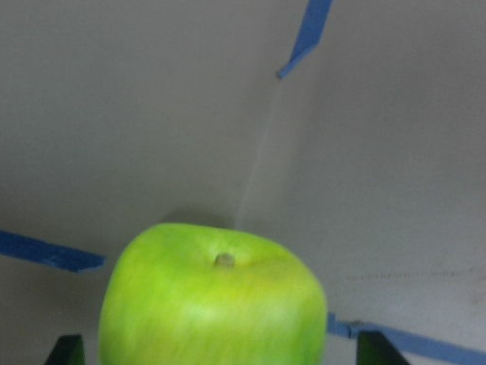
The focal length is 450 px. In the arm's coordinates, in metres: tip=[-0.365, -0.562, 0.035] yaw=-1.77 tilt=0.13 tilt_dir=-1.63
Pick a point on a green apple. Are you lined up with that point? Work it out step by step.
Green apple: at (215, 315)
Where the gripper would land: (217, 343)
Gap right in the image: about -0.004 m
Gap up in the image: about 0.019 m
Image right, in the arm's axes = (cos(yaw), sin(yaw)) = (cos(-1.77), sin(-1.77)) = (-0.198, -0.980)
Image up, in the arm's axes = (-sin(yaw), cos(yaw)) = (0.980, -0.198)
Move = gap right * image right + gap up * image up = -0.004 * (-0.198, -0.980) + 0.019 * (0.980, -0.198) = (0.019, 0.000) m
Goal = tip + move = (-0.365, -0.562) + (0.019, 0.000) = (-0.346, -0.562) m
Length of the move = sqrt(0.019^2 + 0.000^2) = 0.019 m
Lined up (within 0.02 m)? 0.019 < 0.02, so yes
